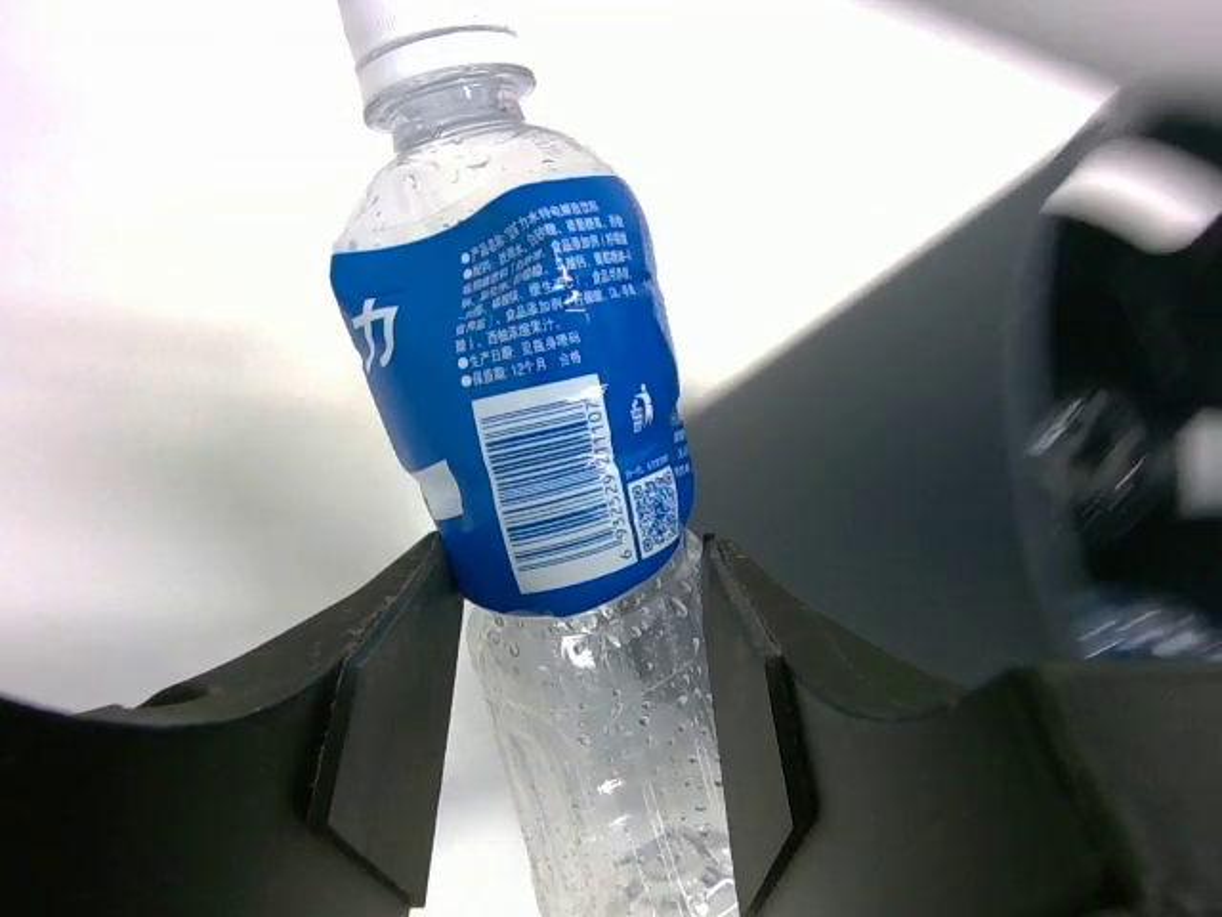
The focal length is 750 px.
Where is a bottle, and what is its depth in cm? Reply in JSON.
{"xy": [493, 277], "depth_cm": 11.9}
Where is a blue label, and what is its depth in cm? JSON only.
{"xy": [510, 335], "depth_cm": 11.9}
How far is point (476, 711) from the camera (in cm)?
31.4
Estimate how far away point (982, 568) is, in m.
0.14
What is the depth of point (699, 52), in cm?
44.5
